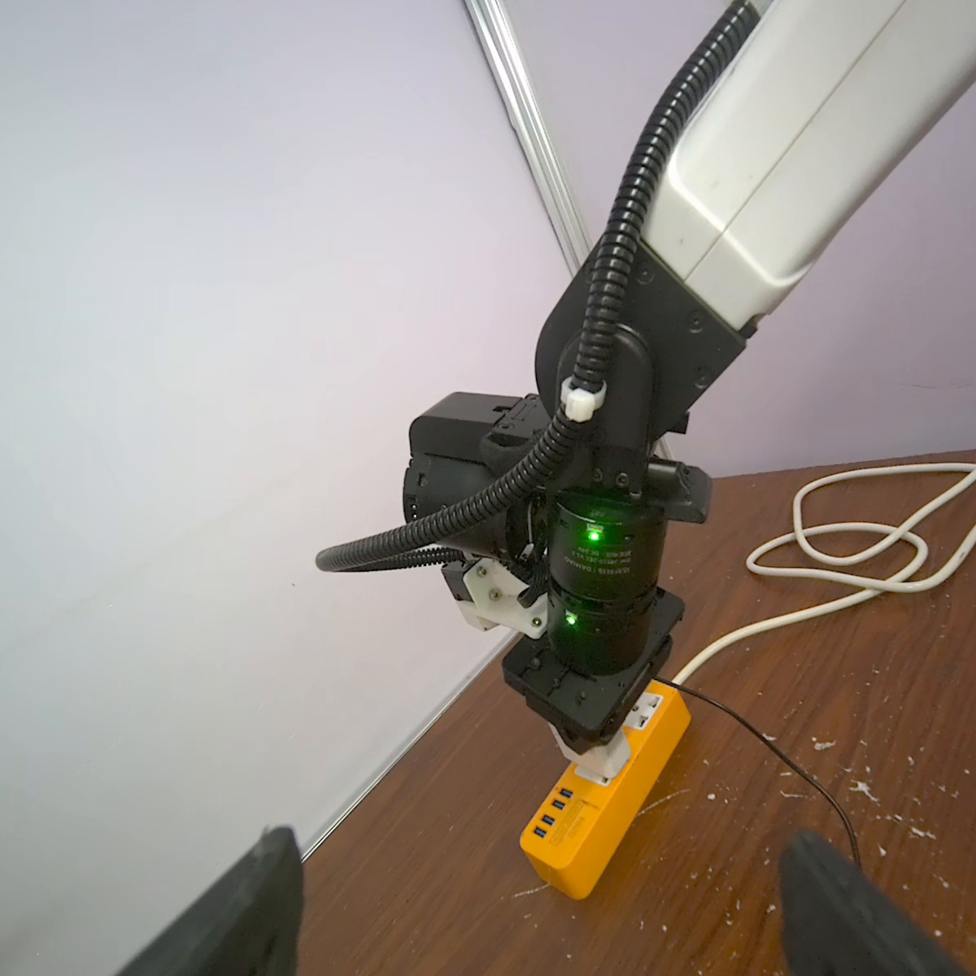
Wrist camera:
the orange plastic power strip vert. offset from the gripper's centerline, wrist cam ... 24.3 cm down
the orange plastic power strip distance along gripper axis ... 17.1 cm
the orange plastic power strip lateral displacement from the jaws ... 2.2 cm to the right
